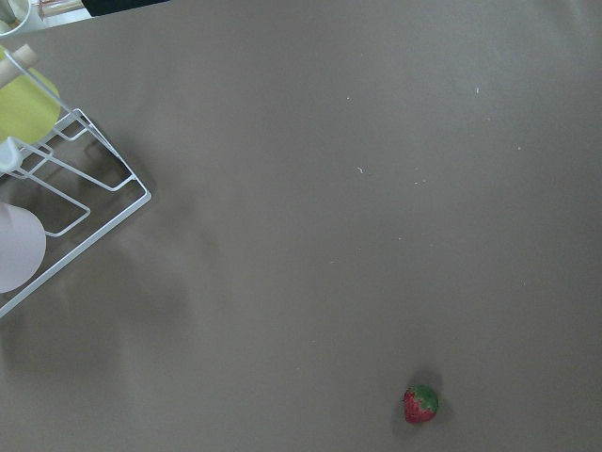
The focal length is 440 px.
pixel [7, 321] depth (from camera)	436 millimetres.
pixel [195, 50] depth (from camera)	508 millimetres.
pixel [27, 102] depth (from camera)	366 millimetres.
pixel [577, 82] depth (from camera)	496 millimetres.
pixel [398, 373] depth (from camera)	422 millimetres.
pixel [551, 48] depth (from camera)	506 millimetres.
